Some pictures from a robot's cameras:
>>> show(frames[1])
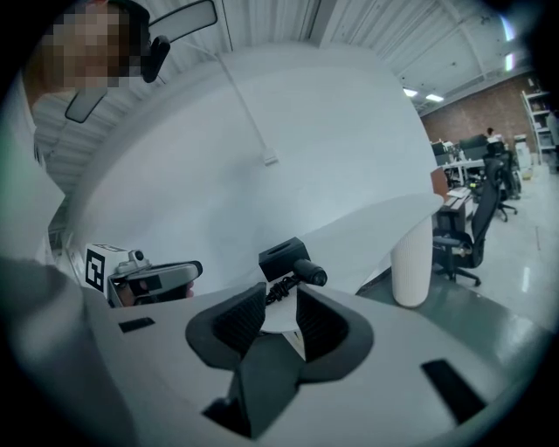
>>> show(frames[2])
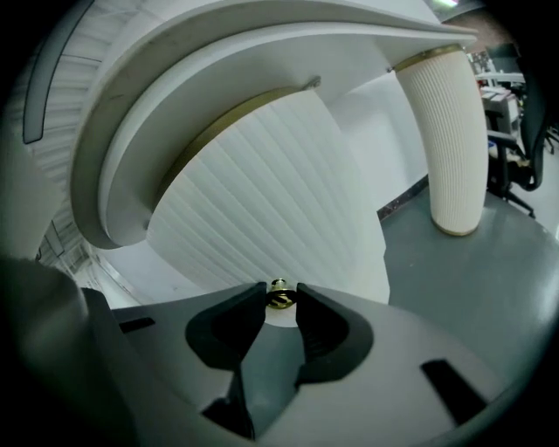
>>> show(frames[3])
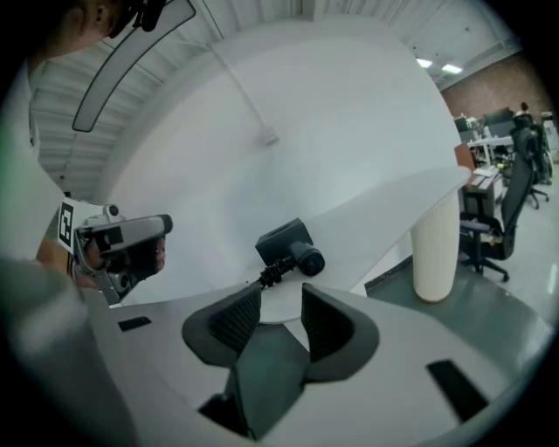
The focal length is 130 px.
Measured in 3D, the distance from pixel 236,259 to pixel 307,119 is 104.9 centimeters.
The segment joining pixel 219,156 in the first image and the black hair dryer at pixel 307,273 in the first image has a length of 85.6 centimeters.
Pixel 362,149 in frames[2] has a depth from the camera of 52.6 centimeters.
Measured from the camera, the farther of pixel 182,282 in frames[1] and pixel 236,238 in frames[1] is pixel 236,238 in frames[1].
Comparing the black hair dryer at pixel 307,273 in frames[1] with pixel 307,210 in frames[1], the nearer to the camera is the black hair dryer at pixel 307,273 in frames[1].
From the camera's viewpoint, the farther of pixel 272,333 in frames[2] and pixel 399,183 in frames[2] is pixel 272,333 in frames[2].
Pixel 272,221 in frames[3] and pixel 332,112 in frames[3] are 80.5 centimeters apart.
